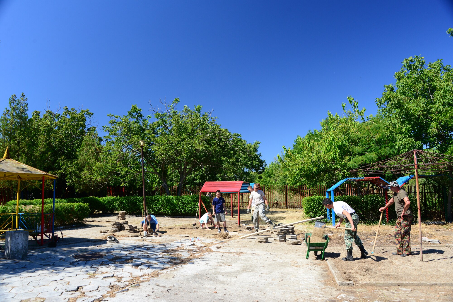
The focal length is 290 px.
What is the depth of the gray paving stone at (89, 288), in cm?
517.2
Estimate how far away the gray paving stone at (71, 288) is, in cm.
512.5
